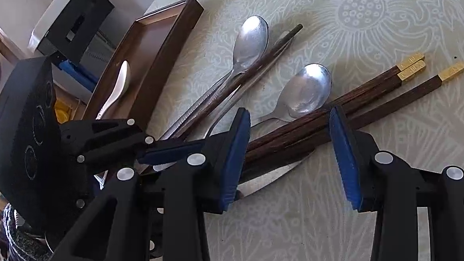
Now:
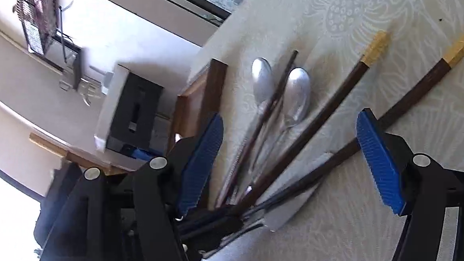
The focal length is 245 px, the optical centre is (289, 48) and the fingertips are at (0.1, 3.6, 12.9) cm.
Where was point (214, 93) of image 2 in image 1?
[181, 33]
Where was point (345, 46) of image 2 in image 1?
[356, 41]
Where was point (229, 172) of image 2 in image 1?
[177, 123]
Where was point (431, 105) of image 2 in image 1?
[430, 126]
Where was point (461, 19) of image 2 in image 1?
out of view
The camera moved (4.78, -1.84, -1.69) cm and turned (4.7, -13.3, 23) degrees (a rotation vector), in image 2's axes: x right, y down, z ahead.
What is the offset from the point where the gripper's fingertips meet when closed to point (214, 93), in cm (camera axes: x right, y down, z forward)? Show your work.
Match in image 1: (181, 33)
Lens distortion: too large to triangulate
Estimated depth ~ 34.7 cm
Right of the camera ~ -11.0 cm
Down from the camera ~ 6.7 cm
From the fingertips = (right, down, depth) - fingertips = (-11.0, 6.7, 34.7) - (0.1, 3.6, 12.9) = (-11.1, 3.1, 21.8) cm
Between the fingers? no
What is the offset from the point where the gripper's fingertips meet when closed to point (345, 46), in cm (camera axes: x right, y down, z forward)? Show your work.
Match in image 1: (356, 41)
Lens distortion: small
Corrected for the turn = (356, 41) rotated by (-4.7, 13.3, -23) degrees = (416, 21)
Shift in x = 416 - 345 = 71 px
Pixels from centre = 416 - 289 = 127 px
Depth = (focal length * move right - pixels from centre * move ahead) / shift = (245 * 4.78 - 127 * (-1.69)) / 71 = (1171.1 - (-214.63)) / 71 = 1385.73 / 71 = 19.5 cm
Right of the camera = (x - centre x) * depth / focal length = (345 - 289) * 19.5 / 245 = 4.5 cm
Down from the camera = (y - centre y) * depth / focal length = (46 - 48) * 19.5 / 245 = -0.2 cm
From the fingertips = (right, down, depth) - fingertips = (4.5, -0.2, 19.5) - (0.1, 3.6, 12.9) = (4.4, -3.8, 6.6) cm
Between the fingers? no
